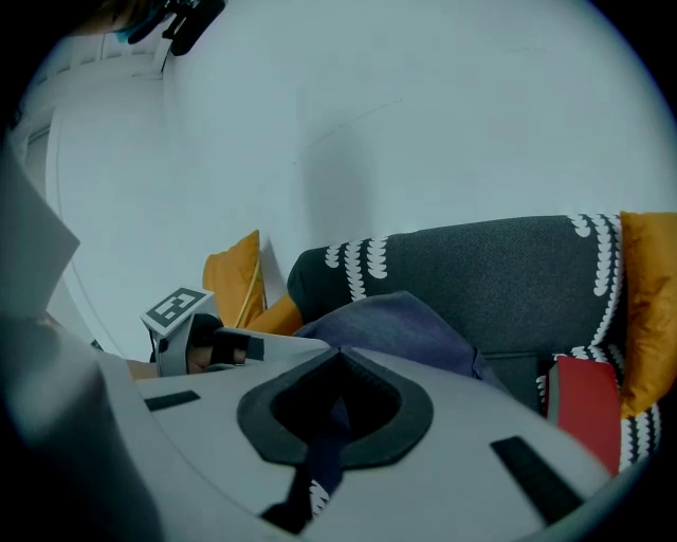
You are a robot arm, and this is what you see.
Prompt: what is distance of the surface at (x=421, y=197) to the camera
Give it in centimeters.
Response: Around 31.9 centimeters.

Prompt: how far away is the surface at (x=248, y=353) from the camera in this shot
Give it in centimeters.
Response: About 11.2 centimeters from the camera.

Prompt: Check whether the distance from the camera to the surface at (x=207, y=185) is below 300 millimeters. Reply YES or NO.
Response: NO

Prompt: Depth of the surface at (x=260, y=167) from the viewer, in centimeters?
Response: It's 47.9 centimeters away.

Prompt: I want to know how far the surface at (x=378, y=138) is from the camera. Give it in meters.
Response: Around 0.298 meters.

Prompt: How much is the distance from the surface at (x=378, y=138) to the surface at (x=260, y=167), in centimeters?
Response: They're about 41.5 centimeters apart.

